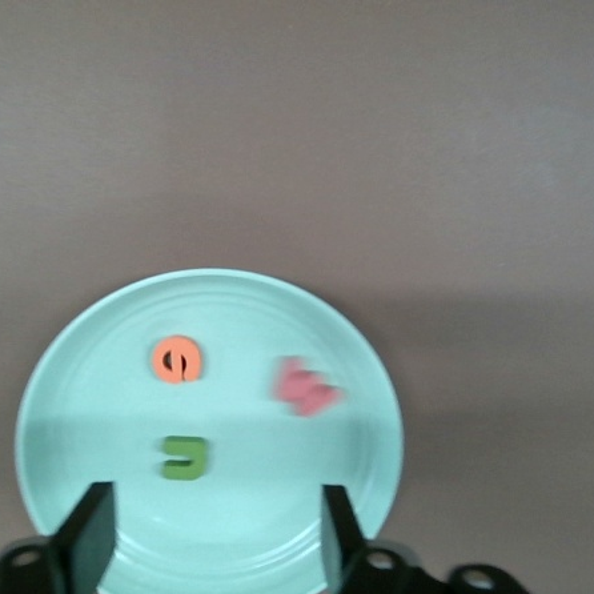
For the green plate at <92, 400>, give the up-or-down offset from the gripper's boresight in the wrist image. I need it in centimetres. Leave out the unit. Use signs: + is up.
+0.4

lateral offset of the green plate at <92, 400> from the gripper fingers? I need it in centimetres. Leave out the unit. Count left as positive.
+7.5

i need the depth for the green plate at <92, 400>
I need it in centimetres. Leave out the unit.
27.7

